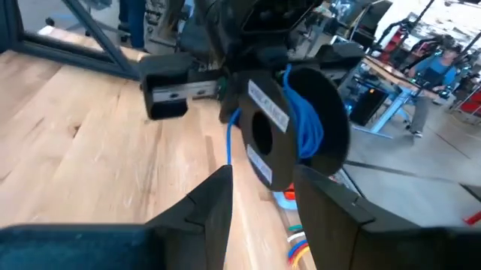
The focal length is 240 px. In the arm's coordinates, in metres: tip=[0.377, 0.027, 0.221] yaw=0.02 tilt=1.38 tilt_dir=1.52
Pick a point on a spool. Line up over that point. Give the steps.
Spool: pixel (271, 107)
Going straight down, the gripper lands: below the image
Gap right in the image ≈ 0.004 m
Gap up in the image ≈ 0.045 m
Image right, in the arm's axes = (cos(yaw), sin(yaw)) = (cos(0.02), sin(0.02)) = (1.000, 0.020)
Image up, in the arm's axes = (-sin(yaw), cos(yaw)) = (-0.020, 1.000)
Move = gap right · image right + gap up · image up = 0.004 · (1.000, 0.020) + 0.045 · (-0.020, 1.000) = (0.003, 0.045) m
New position = tip + move = (0.377, 0.027) + (0.003, 0.045) = (0.380, 0.072) m
Distance to move = √(0.003² + 0.045²) = 0.045 m
Lined up already (within 0.02 m)? 0.045 ≥ 0.02, so no
